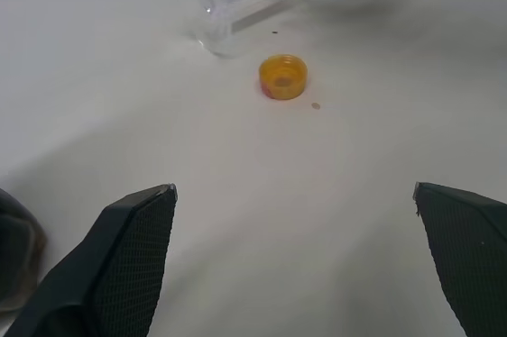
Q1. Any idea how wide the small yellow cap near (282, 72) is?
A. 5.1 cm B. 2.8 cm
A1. B

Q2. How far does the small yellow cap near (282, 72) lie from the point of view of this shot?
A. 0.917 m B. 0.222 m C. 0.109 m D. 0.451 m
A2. B

